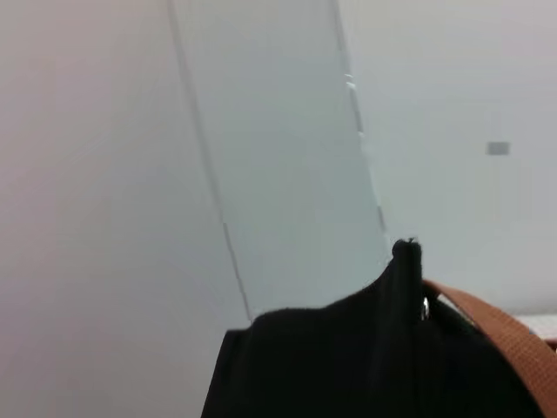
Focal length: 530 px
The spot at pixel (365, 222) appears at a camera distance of 33 in.
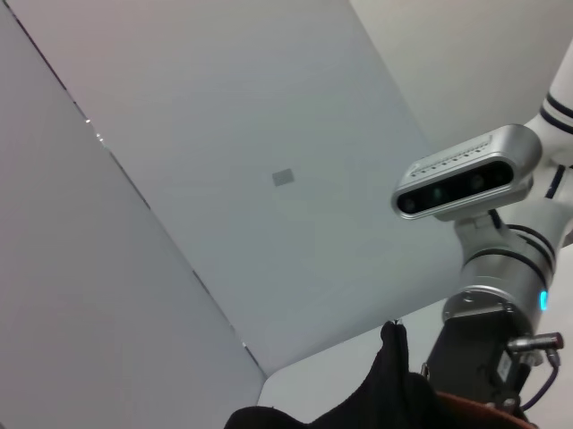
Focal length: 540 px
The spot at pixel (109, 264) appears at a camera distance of 27 in.
